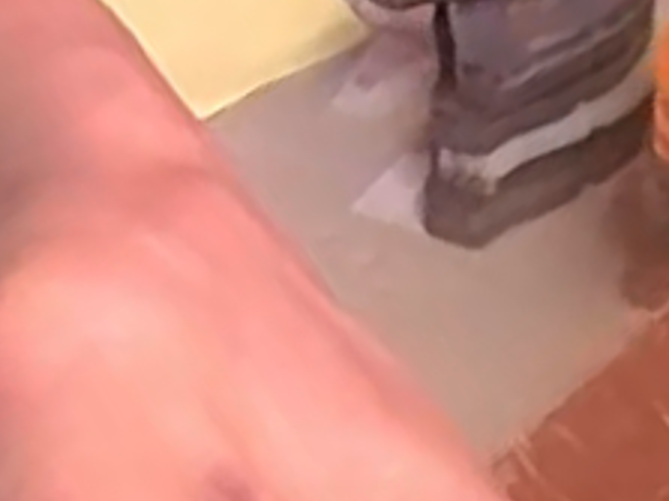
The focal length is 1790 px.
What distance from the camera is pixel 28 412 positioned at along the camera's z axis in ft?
0.576

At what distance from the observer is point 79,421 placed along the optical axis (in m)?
0.173

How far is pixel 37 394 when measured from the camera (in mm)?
176

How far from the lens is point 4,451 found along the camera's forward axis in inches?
6.83

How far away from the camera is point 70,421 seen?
0.173 metres

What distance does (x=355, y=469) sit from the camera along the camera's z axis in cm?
20.3
